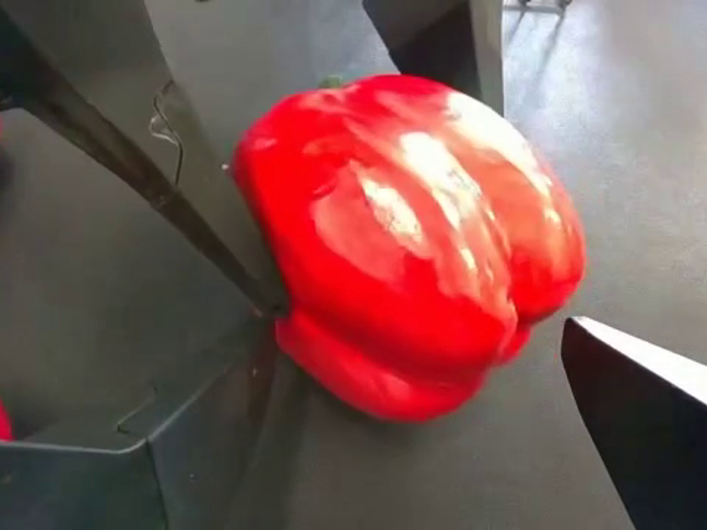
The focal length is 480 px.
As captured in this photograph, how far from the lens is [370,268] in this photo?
0.314 ft

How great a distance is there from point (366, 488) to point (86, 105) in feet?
0.361

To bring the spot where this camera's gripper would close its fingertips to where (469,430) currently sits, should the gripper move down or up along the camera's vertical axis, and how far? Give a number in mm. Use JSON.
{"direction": "down", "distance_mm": 32}

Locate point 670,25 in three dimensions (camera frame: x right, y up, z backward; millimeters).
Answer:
(198, 149, -281)

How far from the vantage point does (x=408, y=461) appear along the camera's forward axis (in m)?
0.134

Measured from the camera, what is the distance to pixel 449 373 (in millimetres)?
102

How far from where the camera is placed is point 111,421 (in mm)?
65

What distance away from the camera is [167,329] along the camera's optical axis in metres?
0.149

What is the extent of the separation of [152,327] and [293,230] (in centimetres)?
7.2

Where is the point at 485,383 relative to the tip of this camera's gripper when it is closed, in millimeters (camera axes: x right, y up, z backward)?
(23, -20, -40)

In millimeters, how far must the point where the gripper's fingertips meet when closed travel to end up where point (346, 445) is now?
47

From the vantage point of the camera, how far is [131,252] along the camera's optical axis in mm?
162

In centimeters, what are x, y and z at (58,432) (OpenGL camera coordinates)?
(-3.8, -2.1, -6.4)

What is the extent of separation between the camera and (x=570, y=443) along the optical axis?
140mm

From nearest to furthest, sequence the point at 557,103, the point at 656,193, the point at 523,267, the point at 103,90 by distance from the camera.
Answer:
the point at 103,90
the point at 523,267
the point at 656,193
the point at 557,103

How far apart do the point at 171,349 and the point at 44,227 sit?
6.3cm

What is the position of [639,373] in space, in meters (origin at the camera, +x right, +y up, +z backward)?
(0.048, -0.018, -0.077)

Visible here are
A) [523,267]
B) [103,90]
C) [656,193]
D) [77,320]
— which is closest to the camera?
[103,90]

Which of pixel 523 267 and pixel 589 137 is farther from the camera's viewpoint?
pixel 589 137

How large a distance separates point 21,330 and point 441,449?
12.6 centimetres

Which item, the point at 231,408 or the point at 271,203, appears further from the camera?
the point at 271,203

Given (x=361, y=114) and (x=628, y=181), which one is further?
(x=628, y=181)

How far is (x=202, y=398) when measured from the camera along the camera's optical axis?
2.89 inches

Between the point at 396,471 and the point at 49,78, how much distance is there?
119 millimetres

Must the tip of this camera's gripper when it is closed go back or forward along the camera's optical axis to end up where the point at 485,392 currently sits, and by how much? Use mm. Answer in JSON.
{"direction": "forward", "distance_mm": 38}

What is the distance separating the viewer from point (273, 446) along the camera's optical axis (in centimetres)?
13.3
